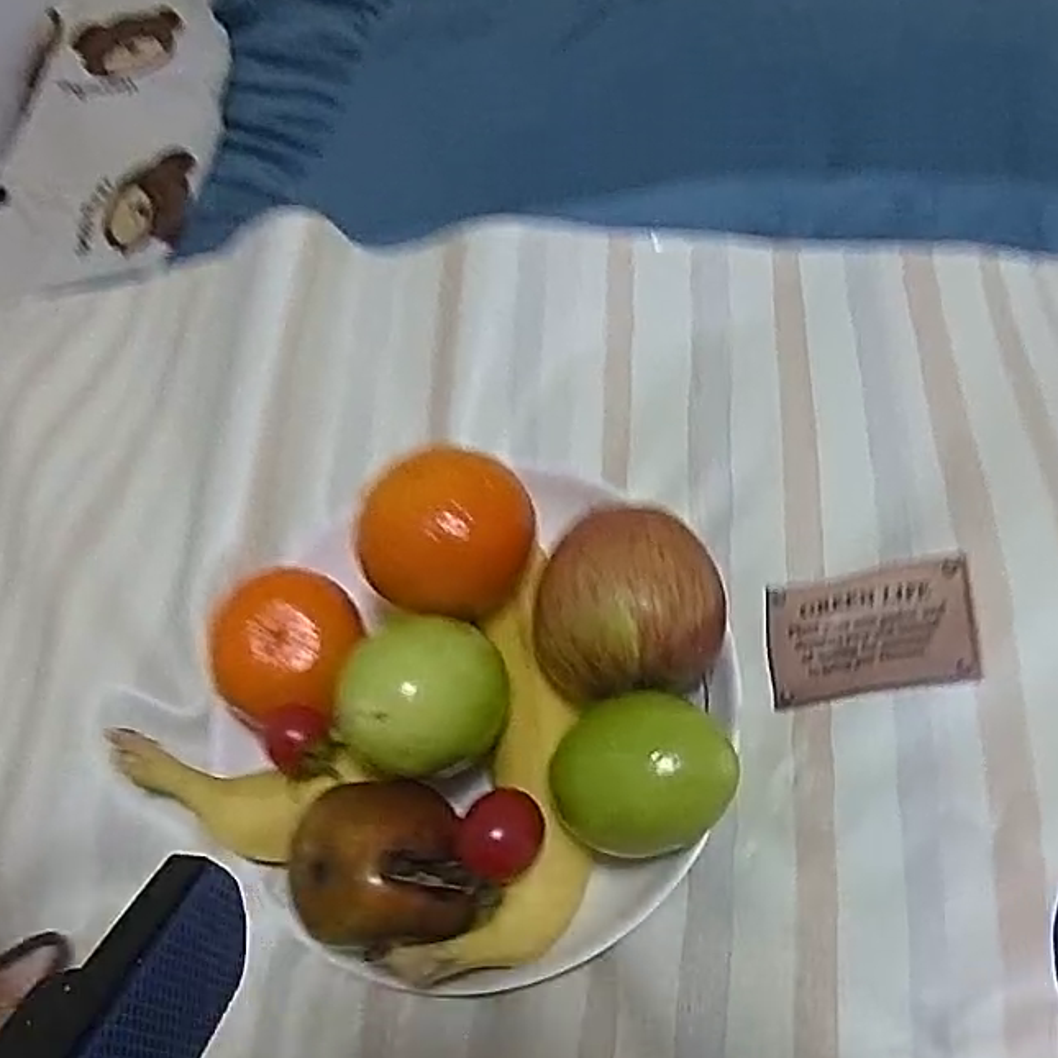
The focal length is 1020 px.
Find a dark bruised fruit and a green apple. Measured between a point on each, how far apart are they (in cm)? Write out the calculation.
Dark bruised fruit: at (374, 875), depth ≈ 29.6 cm
Green apple: at (648, 771), depth ≈ 30.7 cm
Difference in the image plane ≈ 9.0 cm
Depth difference = 30.7 − 29.6 = 1.1 cm
Distance = √(difference in the image plane² + depth difference²) = √(9.0² + 1.1²) = 9.1 cm
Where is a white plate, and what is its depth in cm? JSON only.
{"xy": [620, 898], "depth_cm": 32.7}
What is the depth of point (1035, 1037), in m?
0.261
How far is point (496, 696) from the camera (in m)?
0.327
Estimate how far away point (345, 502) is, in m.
0.420
